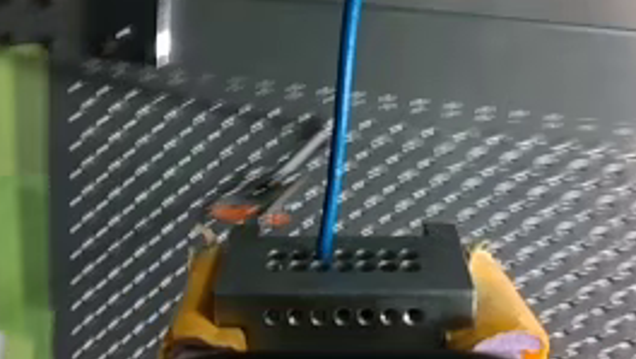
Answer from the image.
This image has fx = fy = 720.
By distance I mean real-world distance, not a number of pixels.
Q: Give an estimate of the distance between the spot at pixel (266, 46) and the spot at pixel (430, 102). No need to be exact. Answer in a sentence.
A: The real-world distance between the spot at pixel (266, 46) and the spot at pixel (430, 102) is approximately 108 mm.
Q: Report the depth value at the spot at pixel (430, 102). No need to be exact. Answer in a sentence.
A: Looking through the camera, the spot at pixel (430, 102) is about 444 mm away.
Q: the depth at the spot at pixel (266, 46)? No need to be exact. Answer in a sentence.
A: Looking through the camera, the spot at pixel (266, 46) is about 457 mm away.
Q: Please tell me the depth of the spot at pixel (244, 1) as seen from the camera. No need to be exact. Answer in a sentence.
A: Along the camera's viewing axis, the spot at pixel (244, 1) is 452 mm out.
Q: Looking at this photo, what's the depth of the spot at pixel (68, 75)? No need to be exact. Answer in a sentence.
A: The range from the camera to the spot at pixel (68, 75) is 492 mm.
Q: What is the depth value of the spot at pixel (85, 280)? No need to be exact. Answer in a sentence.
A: The spot at pixel (85, 280) lies at roughly 533 mm from the camera.
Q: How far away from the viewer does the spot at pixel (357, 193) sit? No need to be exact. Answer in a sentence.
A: The scene depth at the spot at pixel (357, 193) is 470 mm.
